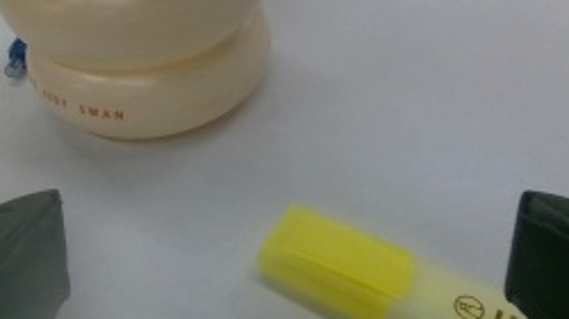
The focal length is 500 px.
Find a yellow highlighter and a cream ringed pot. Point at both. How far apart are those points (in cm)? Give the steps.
Yellow highlighter: at (378, 279), depth: about 13.3 cm
Cream ringed pot: at (135, 17), depth: about 15.5 cm
Difference across the image: about 10.5 cm
Depth difference = 15.5 - 13.3 = 2.2 cm
Total distance = sqrt(difference across the image^2 + depth difference^2) = sqrt(10.5^2 + 2.2^2) = 10.7 cm
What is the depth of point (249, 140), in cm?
19.5
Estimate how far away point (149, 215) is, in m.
0.17
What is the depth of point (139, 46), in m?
0.16
